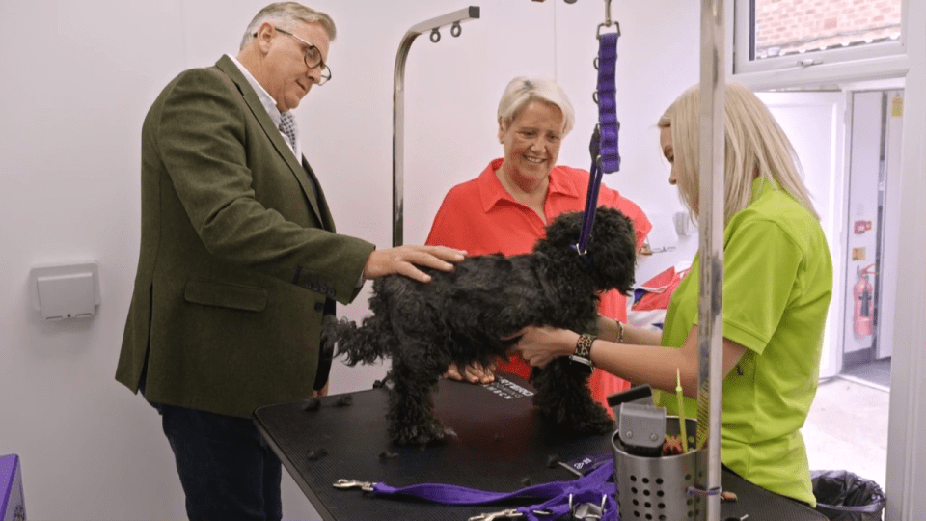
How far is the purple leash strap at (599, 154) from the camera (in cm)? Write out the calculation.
Opposite edges: (609, 32), (586, 254)
True span ≈ 36.7 cm
Apparent span = √((609 − 586)² + (254 − 32)²) = 223 px
Focal length ≈ 750 px
Distance = focal length × true span ÷ apparent span = 750 × 36.7 ÷ 223 = 123.4 cm
